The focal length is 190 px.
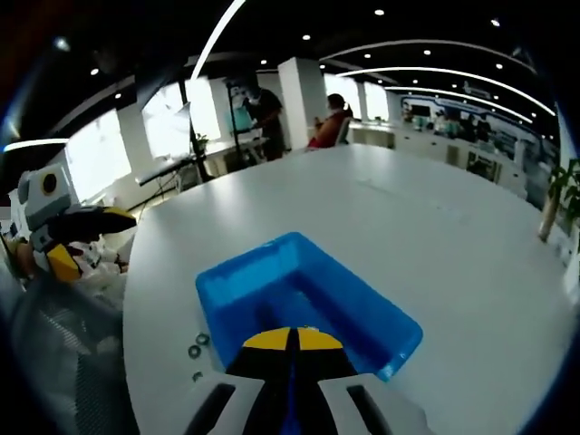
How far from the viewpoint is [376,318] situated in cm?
13.3

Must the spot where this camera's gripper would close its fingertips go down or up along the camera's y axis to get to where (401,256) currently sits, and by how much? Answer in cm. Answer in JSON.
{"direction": "up", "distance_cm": 3.1}

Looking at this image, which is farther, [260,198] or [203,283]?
[260,198]

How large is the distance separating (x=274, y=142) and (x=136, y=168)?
316.5cm

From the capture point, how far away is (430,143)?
1.707 meters

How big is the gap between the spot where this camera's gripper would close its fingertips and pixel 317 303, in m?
0.071

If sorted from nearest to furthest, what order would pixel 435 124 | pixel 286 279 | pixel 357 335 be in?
pixel 357 335
pixel 286 279
pixel 435 124

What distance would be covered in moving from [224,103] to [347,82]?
312.0 cm

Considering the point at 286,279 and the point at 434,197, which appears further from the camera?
the point at 434,197

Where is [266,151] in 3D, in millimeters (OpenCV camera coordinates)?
(-340, -1108, 2397)

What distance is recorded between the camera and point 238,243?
309 millimetres

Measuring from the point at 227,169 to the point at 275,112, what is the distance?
3.364ft

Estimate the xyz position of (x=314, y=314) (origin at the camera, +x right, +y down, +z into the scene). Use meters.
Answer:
(0.023, 0.081, 0.182)

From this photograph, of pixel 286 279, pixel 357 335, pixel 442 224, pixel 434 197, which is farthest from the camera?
pixel 434 197

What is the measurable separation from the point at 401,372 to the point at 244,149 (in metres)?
2.288

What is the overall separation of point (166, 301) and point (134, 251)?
0.751 ft

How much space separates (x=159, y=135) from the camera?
2885 mm

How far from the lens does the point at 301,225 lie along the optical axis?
1.085 ft

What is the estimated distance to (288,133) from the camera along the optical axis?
12.318 feet

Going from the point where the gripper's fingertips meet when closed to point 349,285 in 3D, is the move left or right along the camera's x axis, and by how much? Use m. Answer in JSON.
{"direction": "right", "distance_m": 0.046}

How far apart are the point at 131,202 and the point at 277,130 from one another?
337.2 cm

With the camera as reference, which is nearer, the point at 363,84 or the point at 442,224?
the point at 442,224

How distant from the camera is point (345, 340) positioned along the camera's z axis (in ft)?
0.498

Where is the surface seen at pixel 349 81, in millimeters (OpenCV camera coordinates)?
(1494, -3991, 3640)

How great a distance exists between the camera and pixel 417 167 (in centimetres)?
58.4

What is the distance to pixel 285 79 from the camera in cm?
300.1

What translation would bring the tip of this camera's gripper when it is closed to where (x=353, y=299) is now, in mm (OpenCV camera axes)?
(50, -4, 30)
